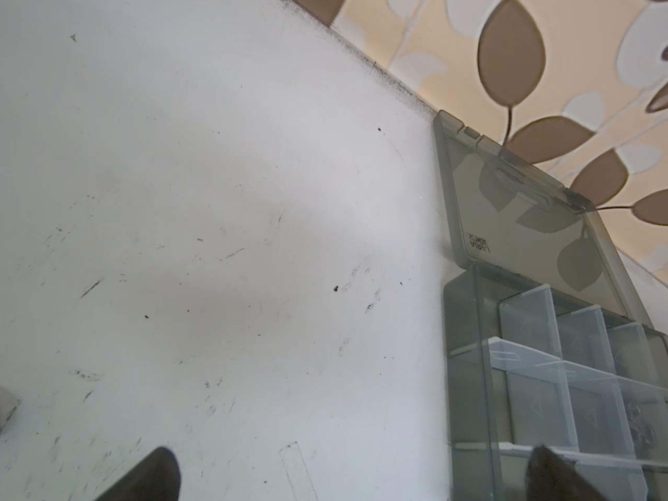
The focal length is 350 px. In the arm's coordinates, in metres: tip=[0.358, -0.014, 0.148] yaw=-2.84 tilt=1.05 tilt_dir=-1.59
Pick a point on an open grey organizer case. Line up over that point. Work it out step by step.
Open grey organizer case: pixel (472, 336)
Where the gripper would land: (236, 469)
Error right in the picture ≈ 0.153 m
Error up in the picture ≈ 0.085 m
Picture right, in the arm's axes = (cos(yaw), sin(yaw)) = (cos(-2.84), sin(-2.84)) = (-0.955, -0.297)
Picture up, in the arm's axes = (-sin(yaw), cos(yaw)) = (0.297, -0.955)
Move = error right × picture right + error up × picture up = 0.153 × (-0.955, -0.297) + 0.085 × (0.297, -0.955) = (-0.121, -0.127) m
Target = tip + move = (0.358, -0.014) + (-0.121, -0.127) = (0.237, -0.141) m
Length of the move = √((-0.121)² + (-0.127)²) = 0.175 m
Lined up before moving (within 0.02 m)? 0.175 ≥ 0.02, so no
